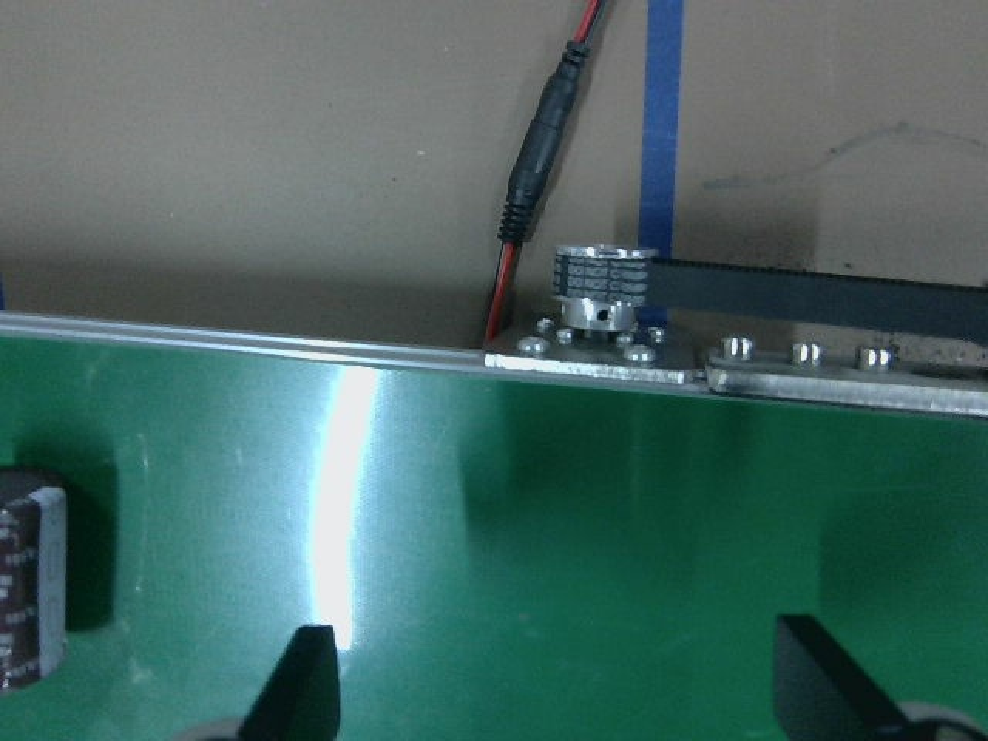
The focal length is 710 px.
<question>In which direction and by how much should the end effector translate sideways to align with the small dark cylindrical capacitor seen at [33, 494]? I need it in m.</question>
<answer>0.128 left</answer>
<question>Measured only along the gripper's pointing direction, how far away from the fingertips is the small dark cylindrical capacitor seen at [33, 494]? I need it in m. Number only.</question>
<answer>0.020</answer>
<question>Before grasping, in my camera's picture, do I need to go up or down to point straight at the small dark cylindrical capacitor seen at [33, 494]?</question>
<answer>up</answer>
